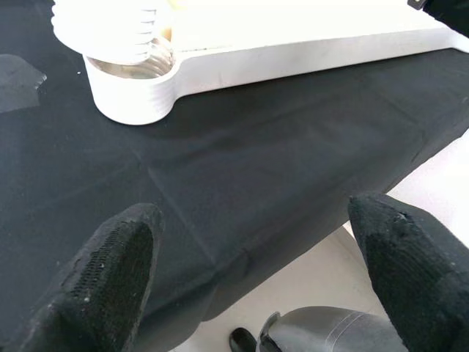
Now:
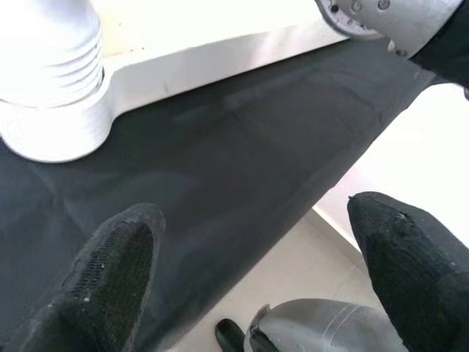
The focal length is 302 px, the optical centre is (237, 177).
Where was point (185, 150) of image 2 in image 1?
[233, 133]
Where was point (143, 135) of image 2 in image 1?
[199, 116]
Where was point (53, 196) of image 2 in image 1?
[123, 154]
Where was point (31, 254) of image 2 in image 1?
[104, 194]
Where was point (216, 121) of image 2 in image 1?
[262, 113]
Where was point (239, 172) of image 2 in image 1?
[279, 158]
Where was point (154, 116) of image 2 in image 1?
[209, 102]
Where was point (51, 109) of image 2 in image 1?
[135, 80]
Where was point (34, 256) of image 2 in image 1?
[106, 196]
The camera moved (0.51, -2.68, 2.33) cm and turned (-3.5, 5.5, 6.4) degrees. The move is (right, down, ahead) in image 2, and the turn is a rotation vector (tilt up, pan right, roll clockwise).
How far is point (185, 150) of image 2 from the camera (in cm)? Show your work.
Match in image 1: (233, 133)
Lens distortion: small
With the camera's turn undone = (233, 133) rotated by (3.5, -5.5, -6.4) degrees = (198, 116)
Disparity in y = 116 − 150 = -34 px
Pixels from centre = 116 − 177 = -61 px
Depth = (focal length × move down − pixels from centre × move ahead) ÷ disparity = (302 × (-2.68) − (-61) × 2.33) ÷ (-34) = (-809.36 − (-142.13)) ÷ (-34) = -667.23 ÷ (-34) = 19.6 cm
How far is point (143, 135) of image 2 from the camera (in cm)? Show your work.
Match in image 1: (199, 116)
Lens distortion: small
With the camera's turn undone = (199, 116) rotated by (3.5, -5.5, -6.4) degrees = (161, 102)
Disparity in y = 102 − 135 = -33 px
Pixels from centre = 102 − 177 = -75 px
Depth = (focal length × move down − pixels from centre × move ahead) ÷ disparity = (302 × (-2.68) − (-75) × 2.33) ÷ (-33) = (-809.36 − (-174.75)) ÷ (-33) = -634.61 ÷ (-33) = 19.2 cm
